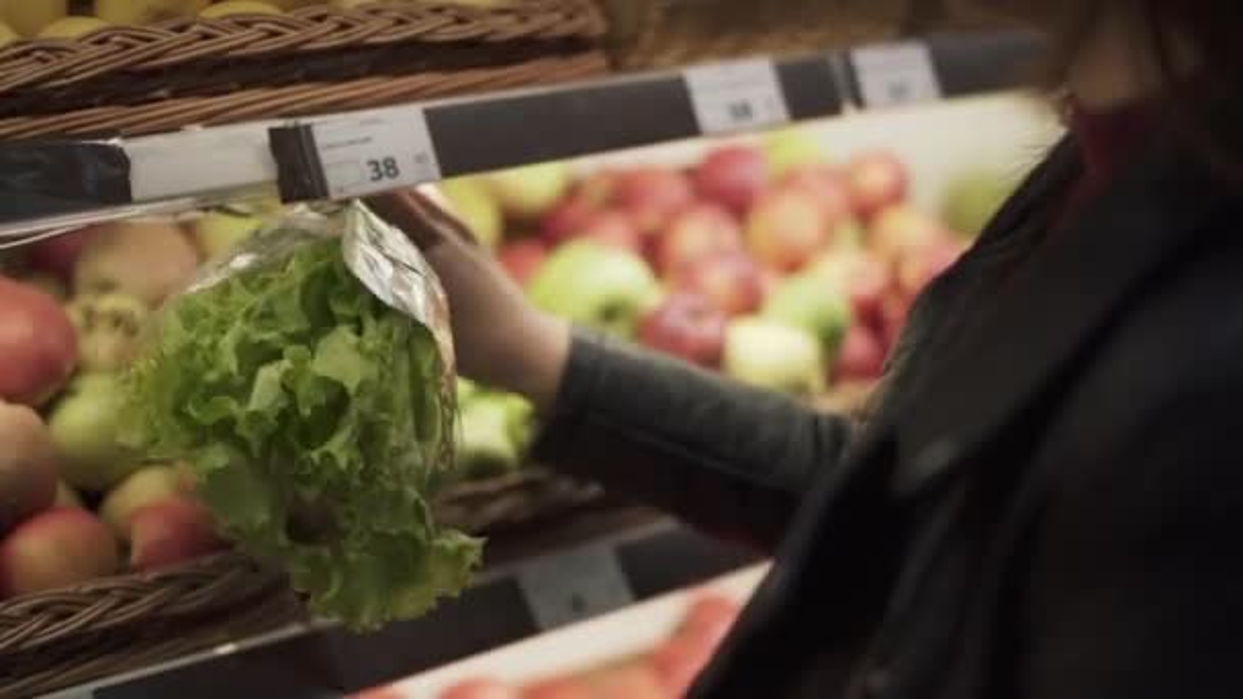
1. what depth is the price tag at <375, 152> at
Approximately 1.59 metres
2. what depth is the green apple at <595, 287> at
Approximately 2.05 metres
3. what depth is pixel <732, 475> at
Approximately 1.85 metres
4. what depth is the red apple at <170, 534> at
Approximately 1.63 metres
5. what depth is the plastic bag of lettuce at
Approximately 1.53 metres
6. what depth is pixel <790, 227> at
Approximately 2.22 metres
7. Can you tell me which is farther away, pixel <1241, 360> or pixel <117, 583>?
Pixel <117, 583>
